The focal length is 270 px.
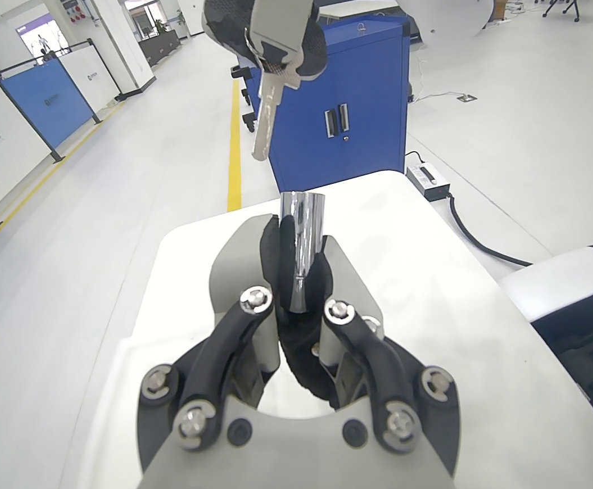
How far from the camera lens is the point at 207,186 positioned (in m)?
2.032

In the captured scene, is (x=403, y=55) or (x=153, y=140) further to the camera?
(x=153, y=140)

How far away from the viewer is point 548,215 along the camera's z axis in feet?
3.884

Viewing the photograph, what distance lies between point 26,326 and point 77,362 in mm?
591

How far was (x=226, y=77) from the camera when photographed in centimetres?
440.8

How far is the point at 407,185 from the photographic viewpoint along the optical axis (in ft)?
1.924

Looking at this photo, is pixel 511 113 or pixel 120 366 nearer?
pixel 120 366

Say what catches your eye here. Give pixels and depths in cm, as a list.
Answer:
- key (264,122): 12.3 cm
- lock (301,244): 11.1 cm

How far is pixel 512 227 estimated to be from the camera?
1184 millimetres

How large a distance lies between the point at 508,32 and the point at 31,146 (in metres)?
6.207

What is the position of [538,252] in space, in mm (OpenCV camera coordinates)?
(1017, 32, 1068)

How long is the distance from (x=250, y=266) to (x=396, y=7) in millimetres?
2304

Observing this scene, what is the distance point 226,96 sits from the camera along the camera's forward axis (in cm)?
362.7

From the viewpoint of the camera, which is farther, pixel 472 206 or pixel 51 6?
pixel 51 6

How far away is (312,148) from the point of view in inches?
45.19

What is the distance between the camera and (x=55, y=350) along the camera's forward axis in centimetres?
126.6

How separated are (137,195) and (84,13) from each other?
4.844 metres

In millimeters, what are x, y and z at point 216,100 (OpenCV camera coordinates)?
(-1082, -1953, 3588)
